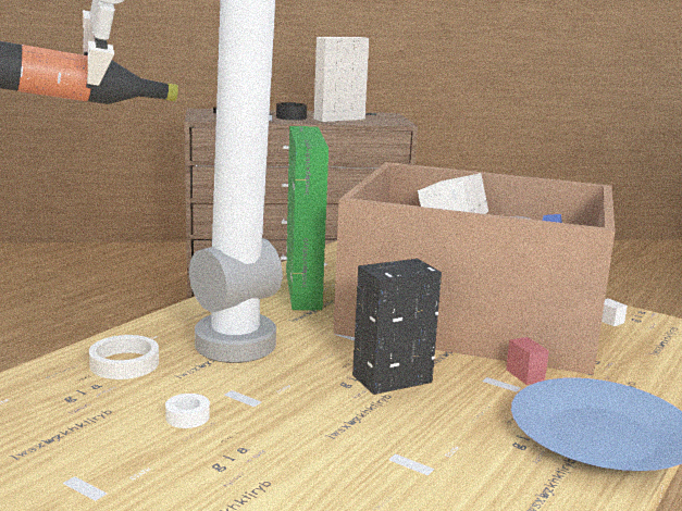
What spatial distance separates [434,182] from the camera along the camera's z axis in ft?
4.88

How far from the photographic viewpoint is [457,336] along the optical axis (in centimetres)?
125.2

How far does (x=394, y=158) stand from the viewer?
9.603ft

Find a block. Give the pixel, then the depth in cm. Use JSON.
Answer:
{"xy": [614, 312], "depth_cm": 138.3}

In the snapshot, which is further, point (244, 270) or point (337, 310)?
point (337, 310)

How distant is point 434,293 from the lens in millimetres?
1116

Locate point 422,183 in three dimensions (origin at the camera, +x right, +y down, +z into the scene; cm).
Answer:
(14.8, -13.1, 149.4)

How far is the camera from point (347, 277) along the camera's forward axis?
4.187ft

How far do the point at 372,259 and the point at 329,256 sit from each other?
1.419 feet

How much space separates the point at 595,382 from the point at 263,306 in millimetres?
562

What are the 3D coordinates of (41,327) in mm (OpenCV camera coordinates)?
(-1005, 243, 2801)

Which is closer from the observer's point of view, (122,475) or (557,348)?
(122,475)

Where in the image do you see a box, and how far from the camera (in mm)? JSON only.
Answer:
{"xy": [456, 195], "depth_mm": 1254}

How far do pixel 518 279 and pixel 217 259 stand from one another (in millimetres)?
434

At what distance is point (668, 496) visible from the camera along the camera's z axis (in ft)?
6.57

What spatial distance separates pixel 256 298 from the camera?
121.1cm

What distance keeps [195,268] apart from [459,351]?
1.365 feet

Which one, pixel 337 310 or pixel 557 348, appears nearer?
pixel 557 348

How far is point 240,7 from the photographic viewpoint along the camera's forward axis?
1.05 meters
